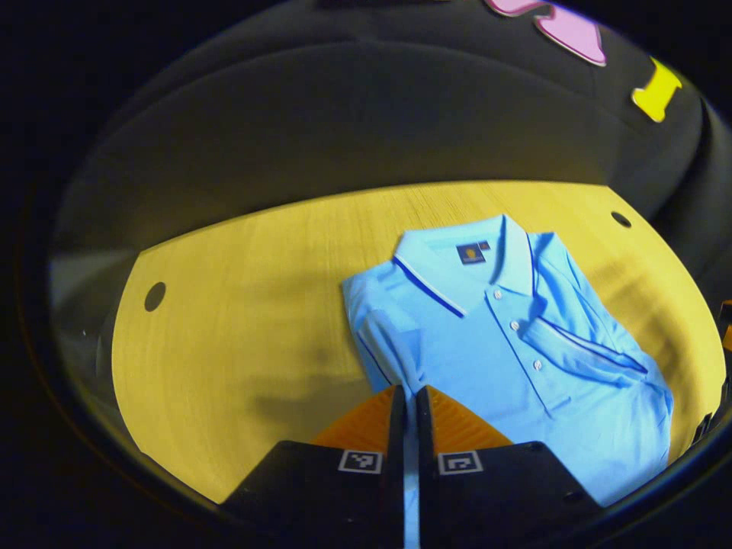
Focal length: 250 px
What depth does the camera see the spot at (359,457) at?
0.062 metres.
Which is farther from the spot the photo was taken from, the spot at (562,361) or the spot at (463,173)?
The spot at (463,173).
Does the spot at (590,423) sit beyond the 0.06 metres mark from the camera? (Y/N)
Y.
quick check: the spot at (608,321) or the spot at (612,187) closer to cam?
The spot at (608,321).
What is the direct line distance between the spot at (612,187) and the spot at (359,457)?
0.769 metres.
Is the gap between the camera and the spot at (437,224) smaller than 0.1 metres? (Y/N)
N.
